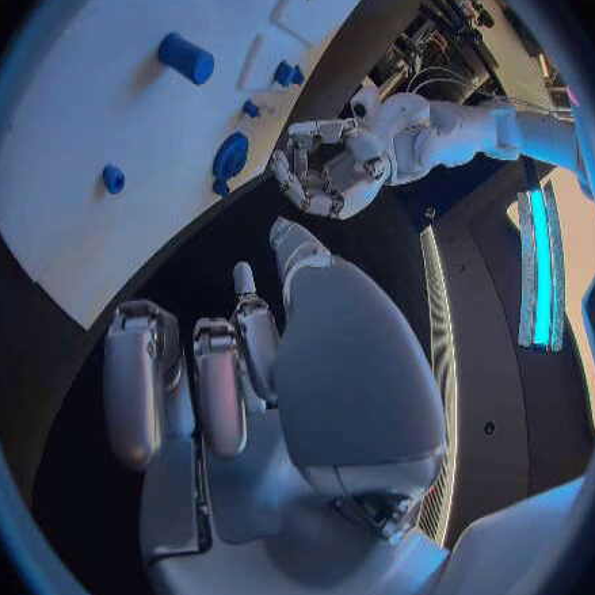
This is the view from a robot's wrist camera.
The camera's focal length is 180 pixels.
Query: Of the point at (189, 151) and the point at (308, 103), which sits deeper in the scene?
Result: point at (308, 103)
Query: What's the depth to the point at (235, 107)? In m, please. Digits only.
Result: 0.158
Query: What's the camera depth reading for the point at (202, 145)? In m, please. Digits only.
Result: 0.160
Query: Report the depth value at the point at (311, 105). In m, please. Digits only.
Result: 0.324
Query: I need the actual distance from the point at (235, 107) to the point at (308, 103), not the on-screen one. In m, please. Digits only.
Result: 0.248
Query: Please report the distance between the lens and the point at (197, 183). In m, please. Digits only.
Result: 0.197
Query: I need the actual distance from the point at (189, 151) to the point at (233, 137), not the on-screen one. In m, please. Digits only.
Result: 0.067
